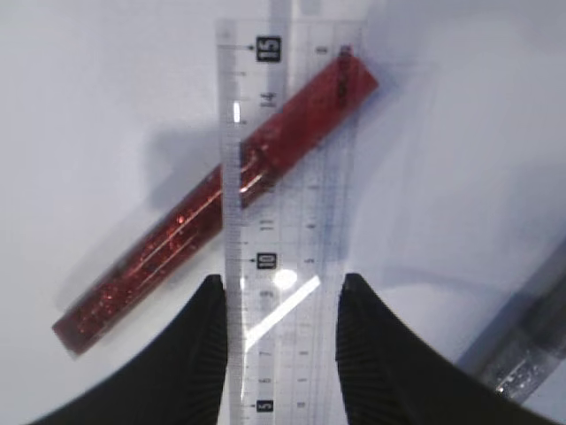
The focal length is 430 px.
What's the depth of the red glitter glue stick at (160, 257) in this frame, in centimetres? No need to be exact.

About 13 cm

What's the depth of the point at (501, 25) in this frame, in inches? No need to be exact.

About 4 in

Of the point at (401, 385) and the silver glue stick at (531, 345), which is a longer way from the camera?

The silver glue stick at (531, 345)

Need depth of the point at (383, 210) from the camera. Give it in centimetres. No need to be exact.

About 13 cm

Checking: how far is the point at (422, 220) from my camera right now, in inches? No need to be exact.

About 5 in

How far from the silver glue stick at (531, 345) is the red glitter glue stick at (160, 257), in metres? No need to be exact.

About 0.11 m

